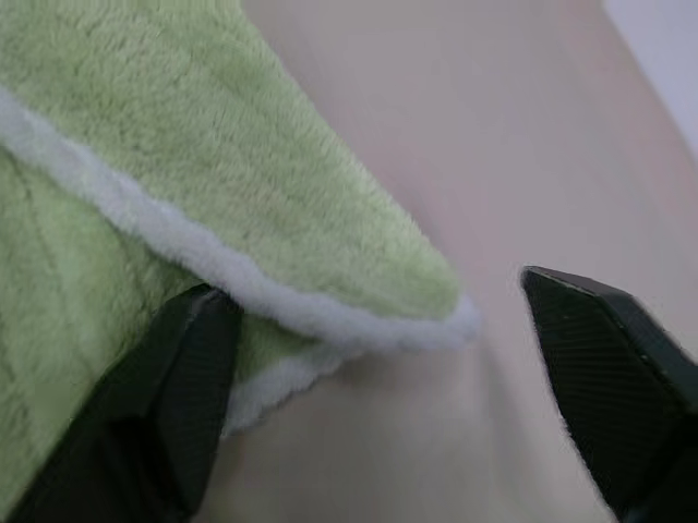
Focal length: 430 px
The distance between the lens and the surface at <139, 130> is 4 inches.
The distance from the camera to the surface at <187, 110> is 4 inches.
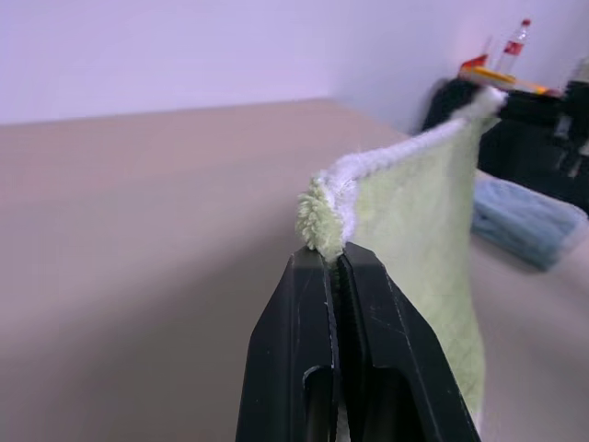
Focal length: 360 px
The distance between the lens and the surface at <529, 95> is 11 inches.
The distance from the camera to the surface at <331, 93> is 35 inches.
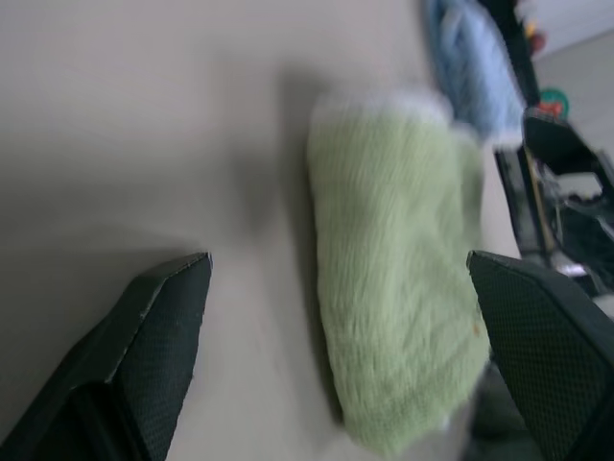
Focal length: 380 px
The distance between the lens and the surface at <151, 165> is 4 inches.
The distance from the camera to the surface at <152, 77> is 4 inches.
